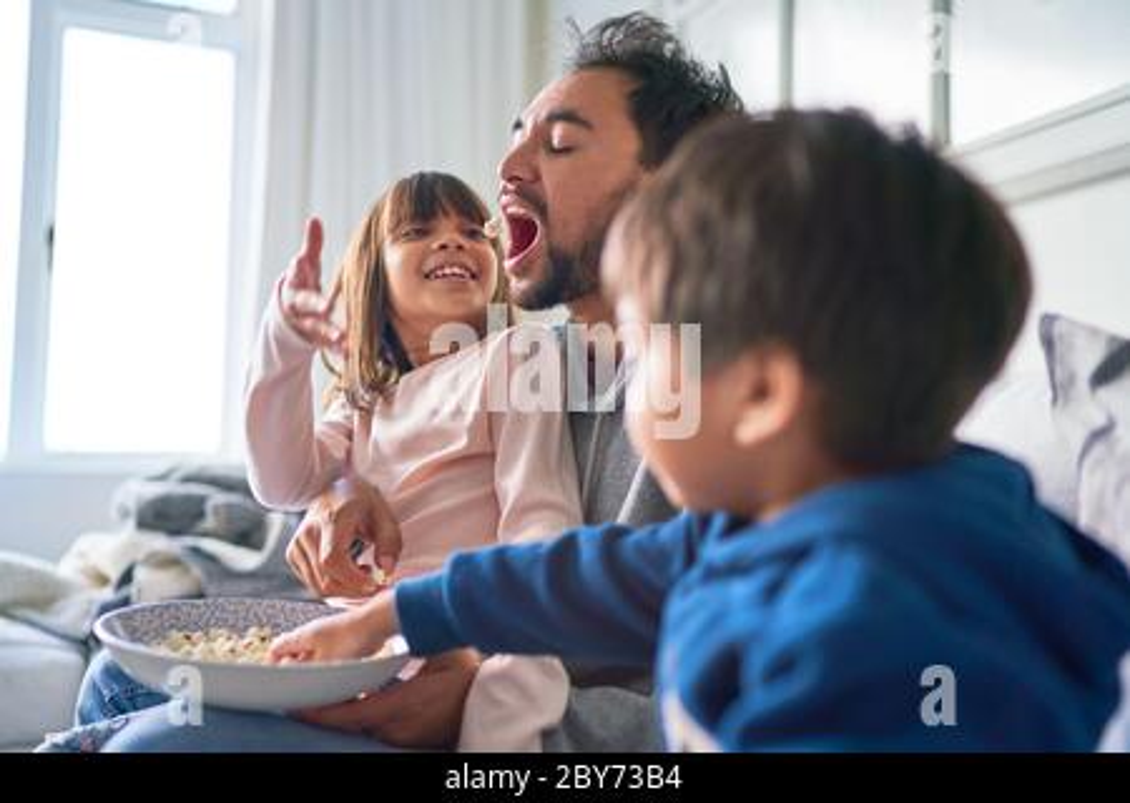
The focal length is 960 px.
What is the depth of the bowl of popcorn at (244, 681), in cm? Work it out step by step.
Edge pixels: (100, 645), (409, 657)
True size ≈ 21.1 cm
Apparent size = √((409 - 100)² + (657 - 645)²) = 309 px
Distance = focal length · true size / apparent size = 960 · 21.1 / 309 = 65.6 cm
